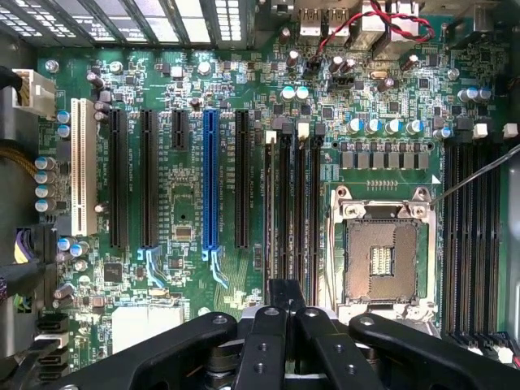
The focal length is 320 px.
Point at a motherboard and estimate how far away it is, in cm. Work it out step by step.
Location: (212, 174)
Edges: (41, 211), (476, 168)
Size in pixels = √((476 - 41)² + (211 - 168)²) = 437 px
Real size ≈ 29.4 cm
Distance = focal length · real size / size in pixels = 320 · 29.4 / 437 = 21.5 cm
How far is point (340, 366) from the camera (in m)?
0.077
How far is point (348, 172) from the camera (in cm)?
22.0
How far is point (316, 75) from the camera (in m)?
0.218
